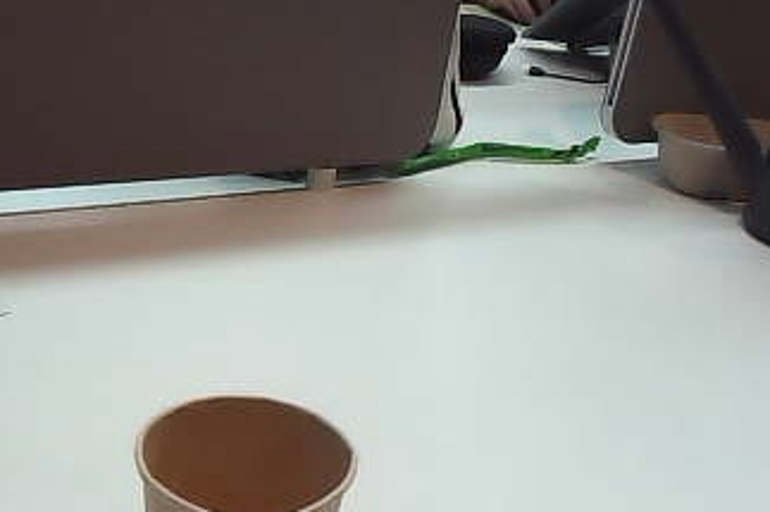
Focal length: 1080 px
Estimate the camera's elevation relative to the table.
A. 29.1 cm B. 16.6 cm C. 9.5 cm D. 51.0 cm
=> A.
